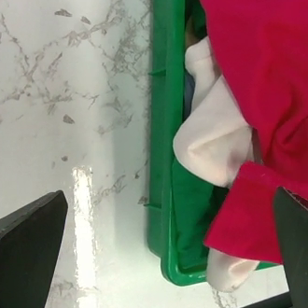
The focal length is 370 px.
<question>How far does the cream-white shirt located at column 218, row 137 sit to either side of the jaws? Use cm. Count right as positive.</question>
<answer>+3.6</answer>
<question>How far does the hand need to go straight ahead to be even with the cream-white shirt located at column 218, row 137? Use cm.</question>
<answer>9.7</answer>
